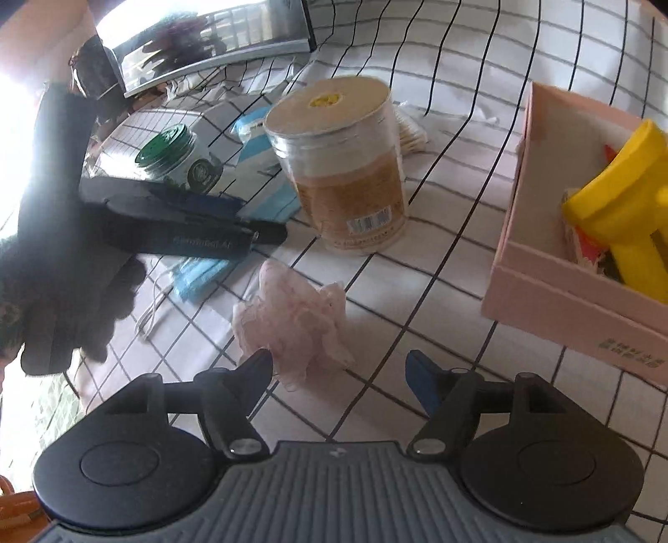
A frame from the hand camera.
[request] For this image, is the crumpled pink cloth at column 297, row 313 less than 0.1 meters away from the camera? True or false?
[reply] False.
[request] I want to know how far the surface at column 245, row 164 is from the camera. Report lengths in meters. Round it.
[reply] Around 0.29 meters.
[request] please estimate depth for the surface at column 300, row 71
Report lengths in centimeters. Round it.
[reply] Around 36 centimeters.
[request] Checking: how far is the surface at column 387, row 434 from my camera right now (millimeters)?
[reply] Around 154 millimeters.
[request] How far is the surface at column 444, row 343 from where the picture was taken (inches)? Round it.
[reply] Around 7 inches.
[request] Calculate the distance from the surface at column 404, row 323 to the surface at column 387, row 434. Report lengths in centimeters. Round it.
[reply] Around 7 centimeters.
